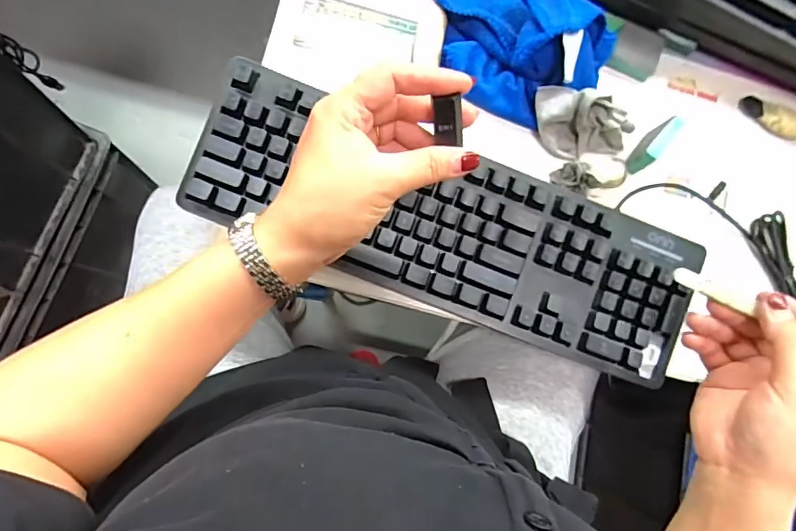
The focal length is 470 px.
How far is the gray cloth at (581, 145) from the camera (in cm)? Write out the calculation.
Edges: (586, 88), (586, 194)
Physical size ≈ 9.2 cm
Apparent size = 194 − 88 = 106 px
Depth = focal length × physical size / apparent size = 470 × 9.2 / 106 = 40.8 cm
